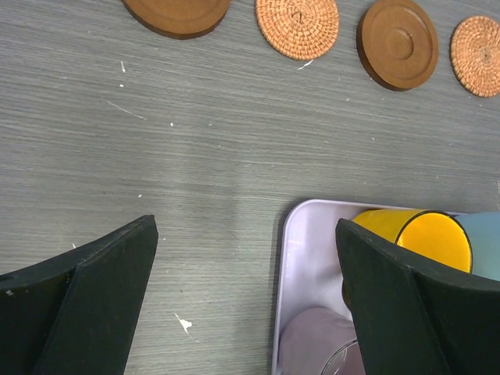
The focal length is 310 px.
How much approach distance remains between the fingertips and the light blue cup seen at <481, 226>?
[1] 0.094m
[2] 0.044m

[1]

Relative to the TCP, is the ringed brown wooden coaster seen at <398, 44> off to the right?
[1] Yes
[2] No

[1]

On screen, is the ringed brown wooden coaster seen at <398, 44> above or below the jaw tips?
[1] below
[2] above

[2]

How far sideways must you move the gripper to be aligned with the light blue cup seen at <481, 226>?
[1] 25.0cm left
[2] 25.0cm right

[2]

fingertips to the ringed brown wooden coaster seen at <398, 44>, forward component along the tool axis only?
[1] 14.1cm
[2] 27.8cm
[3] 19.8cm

[2]

